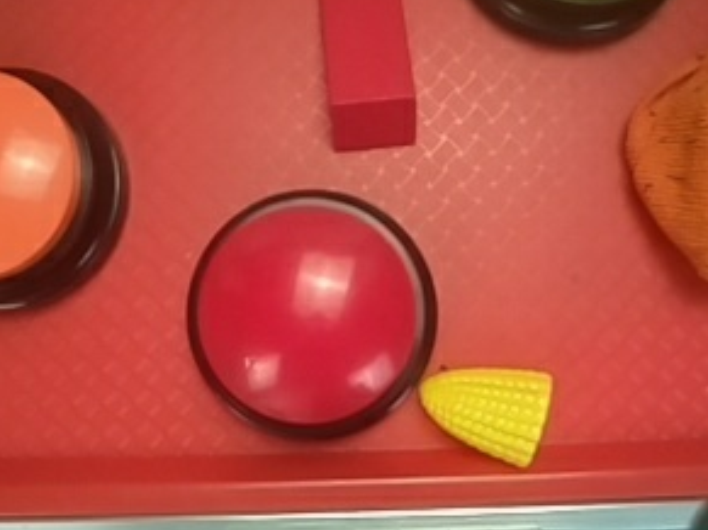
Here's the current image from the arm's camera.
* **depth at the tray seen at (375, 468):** 28cm.
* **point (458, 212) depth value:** 29cm.
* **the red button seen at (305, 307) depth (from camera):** 25cm.
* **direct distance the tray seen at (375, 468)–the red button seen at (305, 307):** 7cm.
